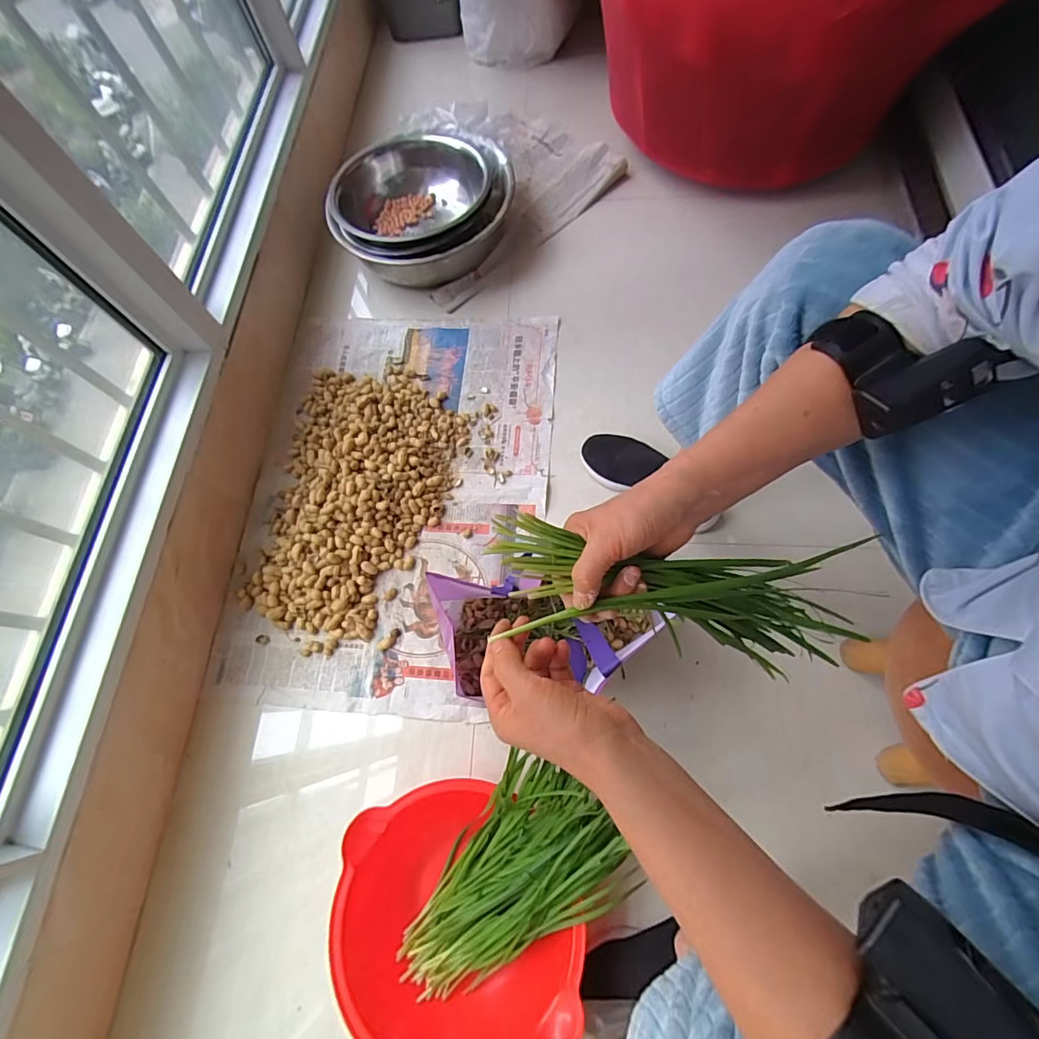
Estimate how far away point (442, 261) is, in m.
0.905
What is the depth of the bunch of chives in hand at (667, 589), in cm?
36.6
